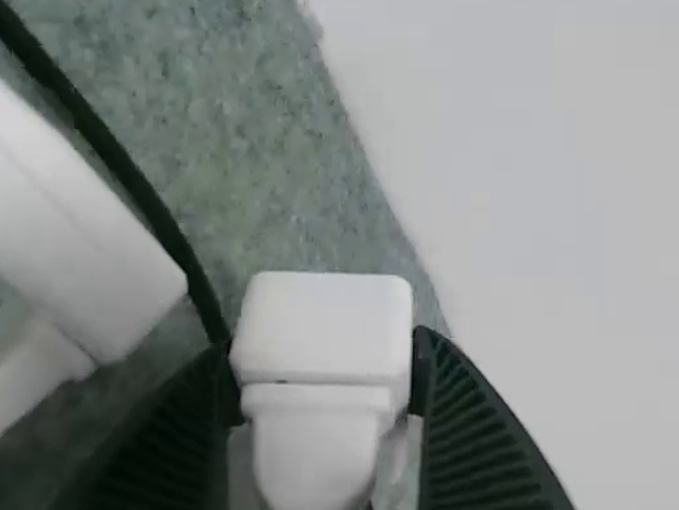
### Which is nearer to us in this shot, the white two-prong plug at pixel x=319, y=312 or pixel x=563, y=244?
white two-prong plug at pixel x=319, y=312

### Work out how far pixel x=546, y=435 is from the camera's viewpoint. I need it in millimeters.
329

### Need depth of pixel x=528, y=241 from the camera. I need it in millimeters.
256

